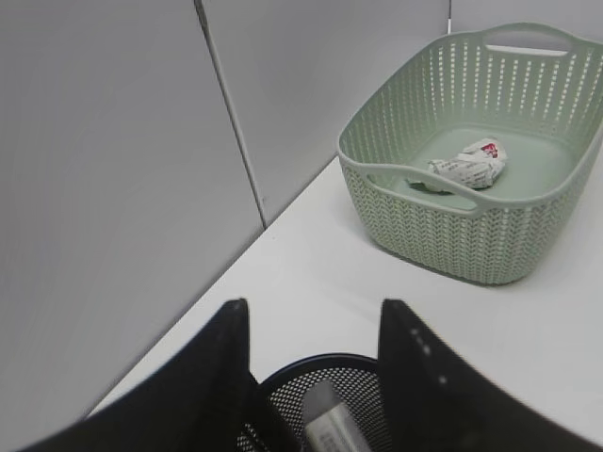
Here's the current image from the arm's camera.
Q: Please tell me the depth of the waste paper located at x=464, y=169 as seen from the camera.
A: 0.394 metres.
Q: In the actual world, the waste paper located at x=464, y=169 is how far from the basket located at x=443, y=241?
A: 0.115 metres.
Q: Give me the range from the camera to the basket located at x=443, y=241.
A: 0.305 metres.
Q: Estimate how far from the lens the spot at x=586, y=219 is.
A: 0.349 metres.
Q: Camera-to-spot at x=393, y=29 range?
A: 0.502 metres.
